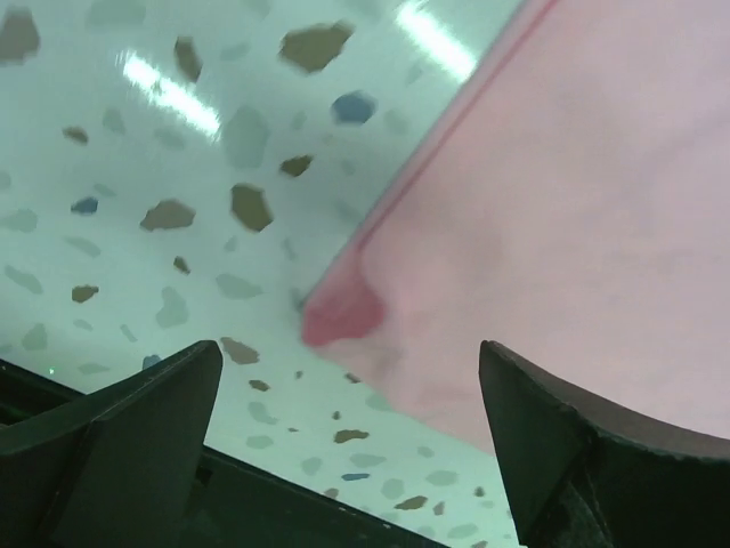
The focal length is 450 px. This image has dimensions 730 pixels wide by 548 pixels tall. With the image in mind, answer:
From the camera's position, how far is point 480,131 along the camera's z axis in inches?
7.04

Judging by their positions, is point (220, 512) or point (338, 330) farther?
point (220, 512)

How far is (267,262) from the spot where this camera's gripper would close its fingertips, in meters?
0.068

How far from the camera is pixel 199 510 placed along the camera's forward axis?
259 mm

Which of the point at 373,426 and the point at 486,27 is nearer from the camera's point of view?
the point at 486,27

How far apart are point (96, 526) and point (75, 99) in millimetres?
147

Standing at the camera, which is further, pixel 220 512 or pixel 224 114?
pixel 220 512

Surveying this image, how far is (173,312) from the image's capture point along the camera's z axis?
0.201m

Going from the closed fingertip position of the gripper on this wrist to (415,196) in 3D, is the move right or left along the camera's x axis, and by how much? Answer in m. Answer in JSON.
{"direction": "right", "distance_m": 0.027}

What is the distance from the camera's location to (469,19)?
0.526 ft

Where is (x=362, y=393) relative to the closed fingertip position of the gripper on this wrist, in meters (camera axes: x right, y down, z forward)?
(0.003, 0.036, 0.085)

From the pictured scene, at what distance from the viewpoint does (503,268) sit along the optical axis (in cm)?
20.8

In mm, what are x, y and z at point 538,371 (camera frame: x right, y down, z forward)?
(42, 24, 112)

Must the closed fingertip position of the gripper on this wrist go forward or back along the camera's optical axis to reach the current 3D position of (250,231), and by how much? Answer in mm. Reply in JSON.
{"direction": "forward", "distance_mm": 40}

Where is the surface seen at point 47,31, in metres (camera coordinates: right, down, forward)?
(-0.110, -0.083, 0.149)

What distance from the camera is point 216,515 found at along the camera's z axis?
26.2 cm

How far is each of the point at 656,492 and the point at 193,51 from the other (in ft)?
0.584

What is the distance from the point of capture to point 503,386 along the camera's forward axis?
12.3 cm

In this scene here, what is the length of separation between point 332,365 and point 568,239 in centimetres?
12.8

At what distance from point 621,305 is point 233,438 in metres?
0.215

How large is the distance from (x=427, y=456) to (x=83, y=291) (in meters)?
0.199

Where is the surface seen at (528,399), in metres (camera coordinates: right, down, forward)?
(0.037, 0.028, 0.104)

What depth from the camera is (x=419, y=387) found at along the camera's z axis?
236 mm

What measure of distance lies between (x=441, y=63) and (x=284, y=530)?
27.3cm

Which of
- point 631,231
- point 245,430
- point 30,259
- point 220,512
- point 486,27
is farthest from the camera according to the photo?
point 220,512

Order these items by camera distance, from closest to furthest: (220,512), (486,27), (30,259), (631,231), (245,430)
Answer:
(486,27), (30,259), (631,231), (245,430), (220,512)

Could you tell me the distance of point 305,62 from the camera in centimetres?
16.1
